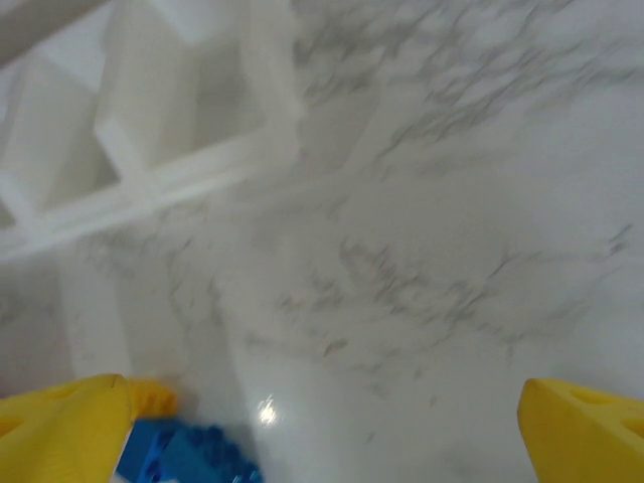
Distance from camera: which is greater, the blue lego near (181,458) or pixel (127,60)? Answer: Pixel (127,60)
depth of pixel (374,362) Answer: Approximately 8.5 in
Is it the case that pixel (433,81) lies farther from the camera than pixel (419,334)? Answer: Yes
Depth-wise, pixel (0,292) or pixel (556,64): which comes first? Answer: Pixel (556,64)
